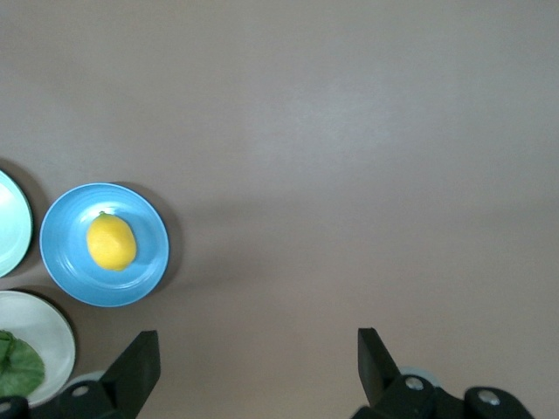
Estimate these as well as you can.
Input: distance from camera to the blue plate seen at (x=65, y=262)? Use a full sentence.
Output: The blue plate seen at (x=65, y=262) appears at a camera distance of 53.8 centimeters.
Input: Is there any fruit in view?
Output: Yes, there is.
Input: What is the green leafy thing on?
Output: The green leafy thing is on a white plate.
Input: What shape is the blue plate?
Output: The blue plate is round.
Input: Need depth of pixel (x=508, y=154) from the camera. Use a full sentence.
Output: The z-distance from the camera to pixel (x=508, y=154) is 52.8 centimeters.
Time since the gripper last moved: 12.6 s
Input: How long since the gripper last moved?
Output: 12.6 s
